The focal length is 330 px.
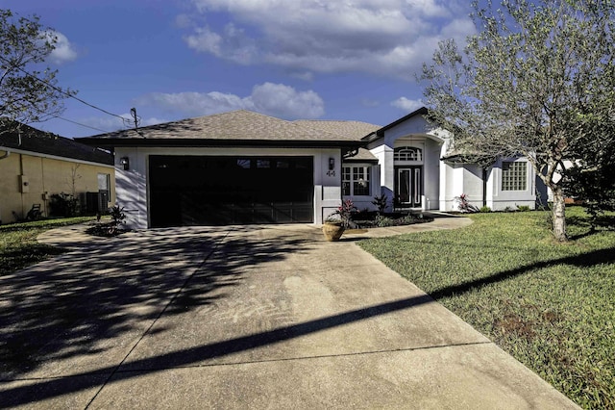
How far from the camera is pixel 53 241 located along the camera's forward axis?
9594 millimetres

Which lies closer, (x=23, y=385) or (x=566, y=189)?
(x=23, y=385)

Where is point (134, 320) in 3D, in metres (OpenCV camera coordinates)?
(-2.08, 1.39, 3.99)

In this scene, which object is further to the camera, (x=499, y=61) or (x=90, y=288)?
(x=499, y=61)

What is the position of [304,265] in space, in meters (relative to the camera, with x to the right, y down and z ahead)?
(-0.07, 1.19, 6.61)

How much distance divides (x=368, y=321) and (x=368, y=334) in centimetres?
32

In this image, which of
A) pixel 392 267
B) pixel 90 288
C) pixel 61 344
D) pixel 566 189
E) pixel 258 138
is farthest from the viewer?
pixel 258 138

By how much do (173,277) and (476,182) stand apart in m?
16.2

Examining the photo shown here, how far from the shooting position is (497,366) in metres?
2.97

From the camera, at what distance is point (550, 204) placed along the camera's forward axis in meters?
17.2

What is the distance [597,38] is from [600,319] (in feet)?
19.5

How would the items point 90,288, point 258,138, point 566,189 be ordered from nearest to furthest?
point 90,288, point 566,189, point 258,138

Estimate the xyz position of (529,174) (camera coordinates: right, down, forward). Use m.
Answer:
(11.69, -1.59, 17.52)

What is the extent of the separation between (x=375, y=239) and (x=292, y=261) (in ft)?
11.0

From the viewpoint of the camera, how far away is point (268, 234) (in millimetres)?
10461

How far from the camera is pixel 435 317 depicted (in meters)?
4.03

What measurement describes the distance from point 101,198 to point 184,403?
2363 cm

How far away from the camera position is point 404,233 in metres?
10.3

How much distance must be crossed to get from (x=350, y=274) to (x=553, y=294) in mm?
2946

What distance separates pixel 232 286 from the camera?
531cm

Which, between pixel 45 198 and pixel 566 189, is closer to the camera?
pixel 566 189

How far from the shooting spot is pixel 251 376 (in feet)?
9.28

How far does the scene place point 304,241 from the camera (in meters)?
9.25
